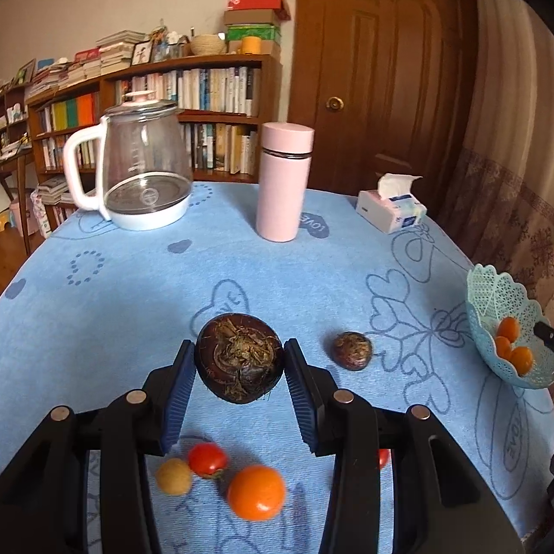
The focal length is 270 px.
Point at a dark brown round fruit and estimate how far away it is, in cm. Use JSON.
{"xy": [239, 358], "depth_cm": 10.5}
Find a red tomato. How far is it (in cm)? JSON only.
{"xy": [208, 459], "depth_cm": 14.3}
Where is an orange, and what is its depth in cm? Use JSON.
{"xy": [256, 492], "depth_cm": 12.1}
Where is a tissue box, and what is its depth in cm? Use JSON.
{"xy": [391, 208], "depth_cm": 39.5}
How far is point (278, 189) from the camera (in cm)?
32.4
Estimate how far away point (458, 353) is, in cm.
22.7
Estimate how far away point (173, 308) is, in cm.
26.6
